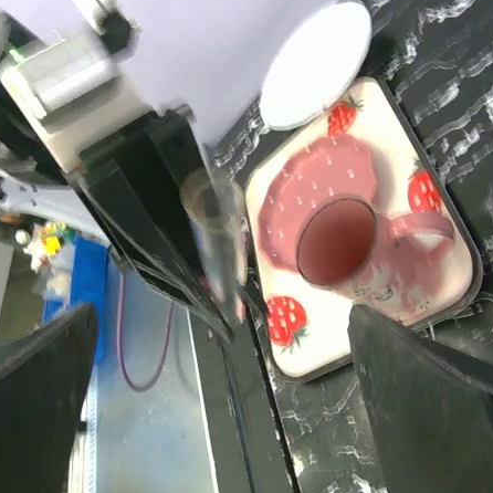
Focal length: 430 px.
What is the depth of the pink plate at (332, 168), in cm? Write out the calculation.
Actual span ≈ 19.8 cm
Edges: (259, 245), (367, 146)
Apparent span = √((367 − 259)² + (245 − 146)²) = 147 px
Depth = focal length × actual span ÷ apparent span = 430 × 19.8 ÷ 147 = 57.9 cm
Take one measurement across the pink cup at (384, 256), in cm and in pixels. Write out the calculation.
Actual span ≈ 13.5 cm
Edges: (301, 231), (440, 273)
Apparent span = √((440 − 301)² + (273 − 231)²) = 145 px
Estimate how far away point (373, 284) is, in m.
0.364
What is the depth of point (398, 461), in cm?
10.5
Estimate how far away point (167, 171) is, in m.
0.243
